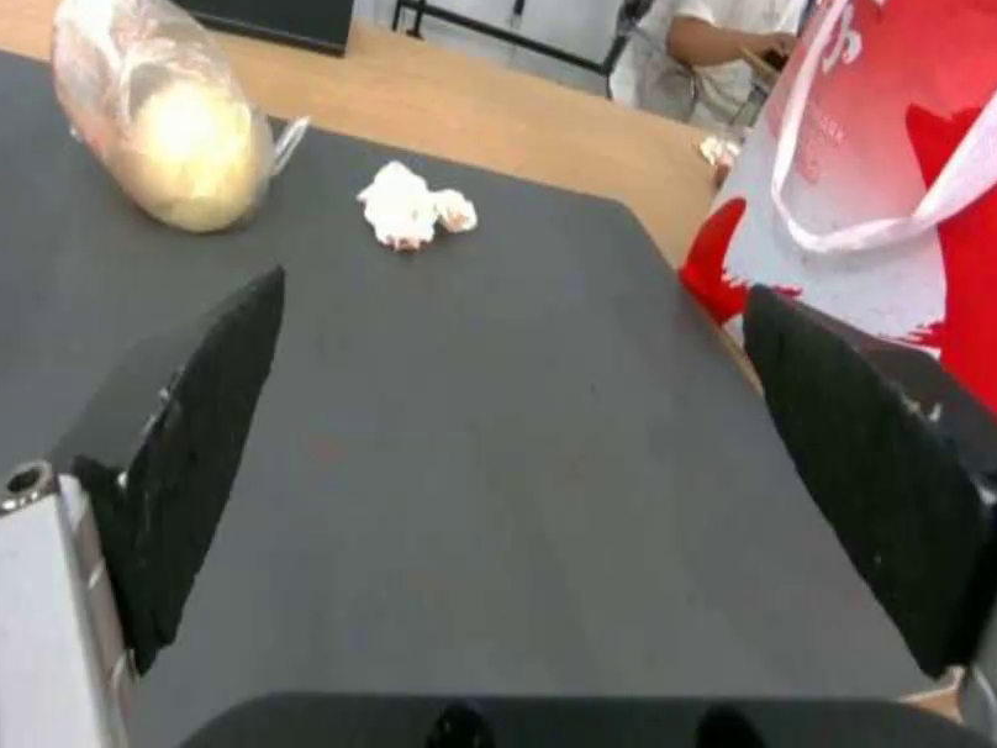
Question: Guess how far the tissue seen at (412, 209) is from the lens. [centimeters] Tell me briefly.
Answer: The camera sees the tissue seen at (412, 209) at a depth of 41.3 cm.

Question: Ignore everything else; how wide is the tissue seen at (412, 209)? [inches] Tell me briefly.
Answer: From the image, the width of the tissue seen at (412, 209) is estimated at 2.7 in.

